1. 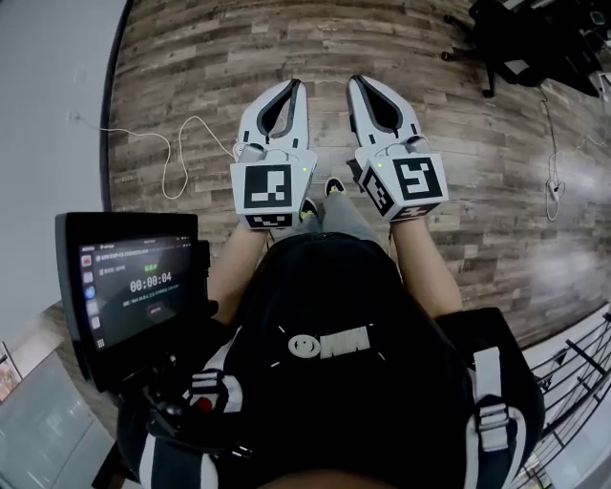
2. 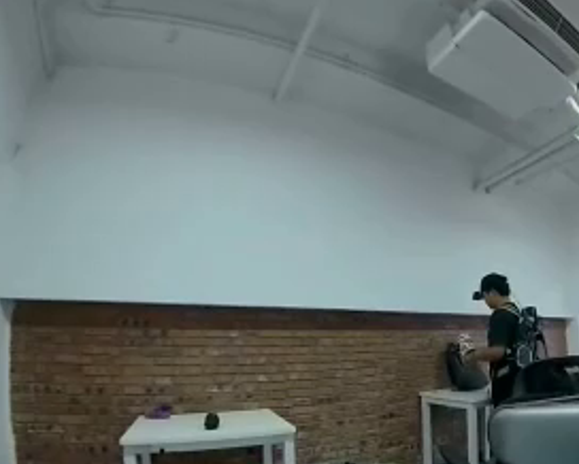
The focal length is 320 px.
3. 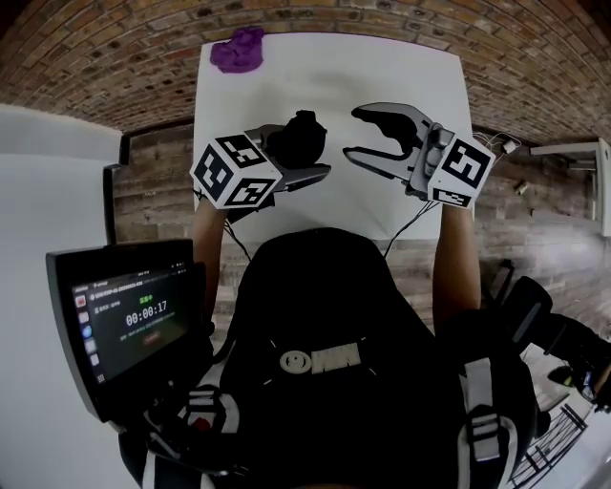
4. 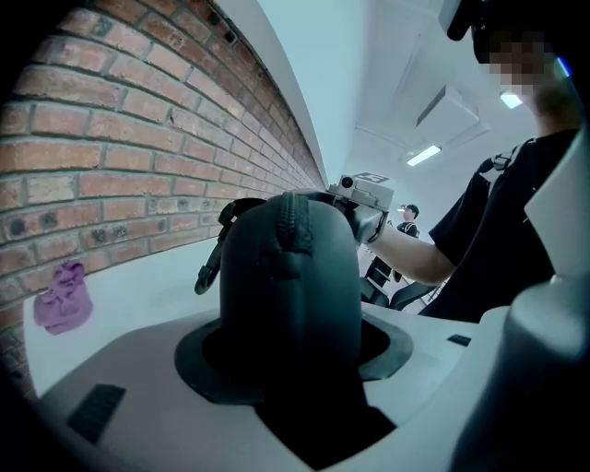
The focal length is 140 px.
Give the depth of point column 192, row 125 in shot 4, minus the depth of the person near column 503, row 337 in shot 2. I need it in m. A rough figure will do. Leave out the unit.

-1.5

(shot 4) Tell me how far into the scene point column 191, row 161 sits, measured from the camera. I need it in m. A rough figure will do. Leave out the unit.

0.3

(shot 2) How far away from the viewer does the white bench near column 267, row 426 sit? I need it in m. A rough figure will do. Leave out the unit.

1.5

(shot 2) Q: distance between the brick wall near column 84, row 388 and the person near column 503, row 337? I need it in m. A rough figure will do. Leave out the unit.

2.7

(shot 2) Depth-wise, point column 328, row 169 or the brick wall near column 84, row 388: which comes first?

brick wall near column 84, row 388

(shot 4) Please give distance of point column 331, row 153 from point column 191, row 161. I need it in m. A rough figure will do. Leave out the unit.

1.4

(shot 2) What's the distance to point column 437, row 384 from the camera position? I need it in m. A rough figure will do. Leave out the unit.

2.3

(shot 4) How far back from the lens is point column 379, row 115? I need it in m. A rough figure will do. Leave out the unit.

2.0

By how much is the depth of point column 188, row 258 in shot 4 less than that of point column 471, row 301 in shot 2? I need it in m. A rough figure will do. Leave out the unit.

2.2

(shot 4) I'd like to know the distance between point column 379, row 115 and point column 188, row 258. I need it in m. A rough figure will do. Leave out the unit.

3.5

